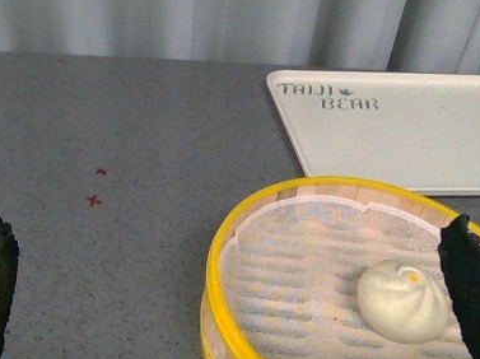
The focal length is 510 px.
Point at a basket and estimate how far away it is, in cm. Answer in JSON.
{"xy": [220, 301], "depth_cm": 29.3}
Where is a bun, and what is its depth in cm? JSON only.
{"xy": [405, 301], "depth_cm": 33.1}
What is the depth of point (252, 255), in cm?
39.4
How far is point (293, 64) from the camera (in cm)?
77.8
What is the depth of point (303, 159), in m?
0.542
